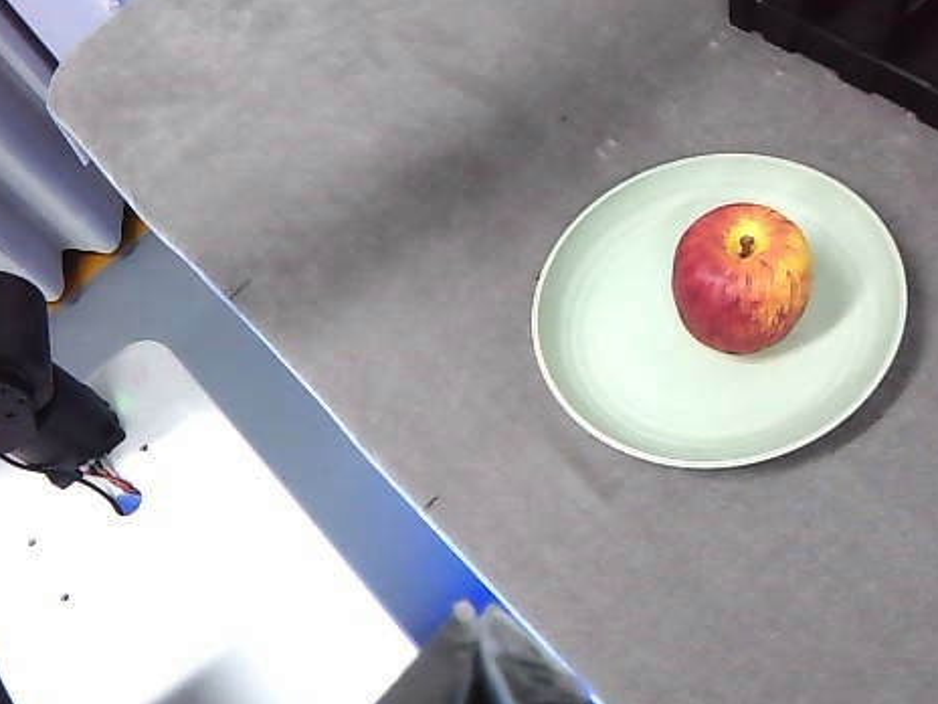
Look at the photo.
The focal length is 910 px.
comparing the apple and the green plate seen at (662, 397), the one that's actually smaller is the apple.
The vertical direction in the picture that takes the apple to the green plate seen at (662, 397) is down.
